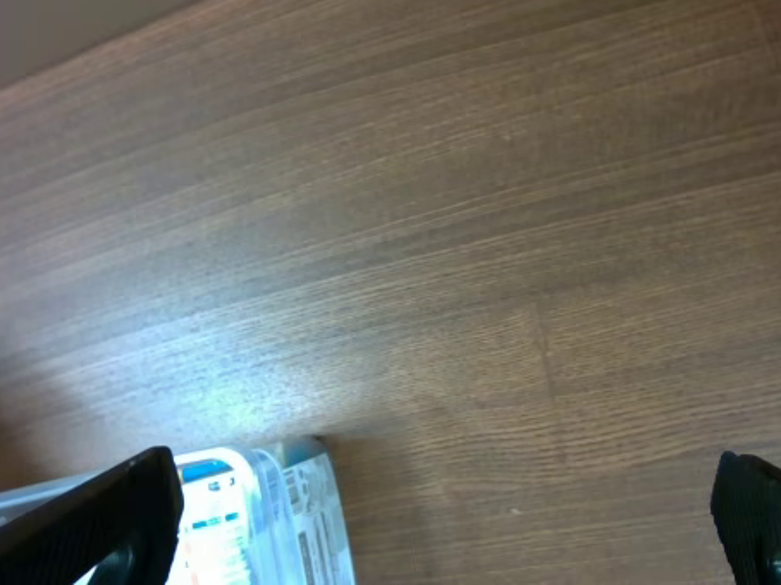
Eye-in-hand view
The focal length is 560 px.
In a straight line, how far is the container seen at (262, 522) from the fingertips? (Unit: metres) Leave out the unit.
0.219
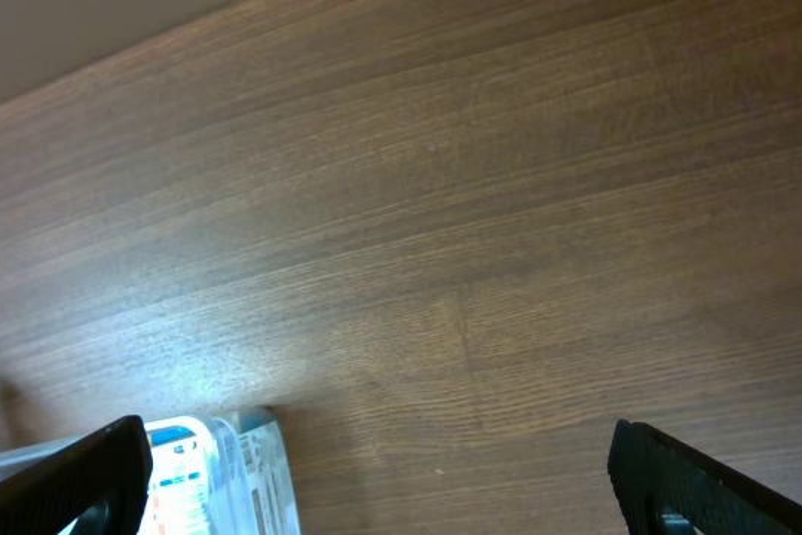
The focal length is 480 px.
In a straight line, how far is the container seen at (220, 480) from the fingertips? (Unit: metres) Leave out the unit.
0.219
